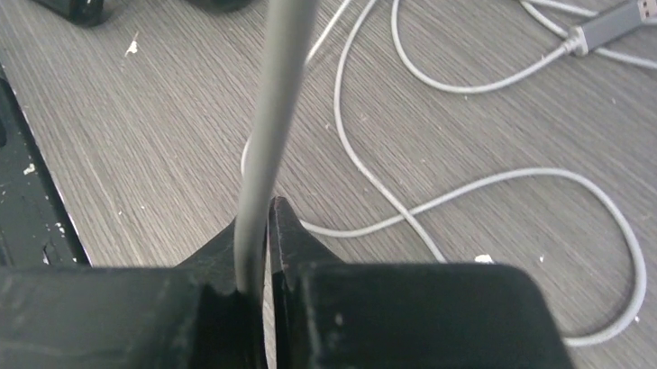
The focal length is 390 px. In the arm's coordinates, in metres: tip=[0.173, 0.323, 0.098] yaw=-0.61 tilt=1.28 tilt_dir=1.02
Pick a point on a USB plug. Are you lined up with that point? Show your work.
USB plug: pixel (622, 18)
Where the gripper would land if lowered straight down: (297, 245)
Error right in the picture ≈ 0.192 m
Error up in the picture ≈ 0.117 m
Picture right, in the arm's axes = (cos(yaw), sin(yaw)) = (cos(-0.61), sin(-0.61)) = (0.820, -0.573)
Picture up, in the arm's axes = (-sin(yaw), cos(yaw)) = (0.573, 0.820)
Move = error right · picture right + error up · picture up = 0.192 · (0.820, -0.573) + 0.117 · (0.573, 0.820) = (0.224, -0.014) m
Goal = tip + move = (0.173, 0.323) + (0.224, -0.014) = (0.397, 0.309) m
Length of the move = √(0.224² + (-0.014)²) = 0.224 m
Lined up (within 0.02 m)? 0.224 ≥ 0.02, so no
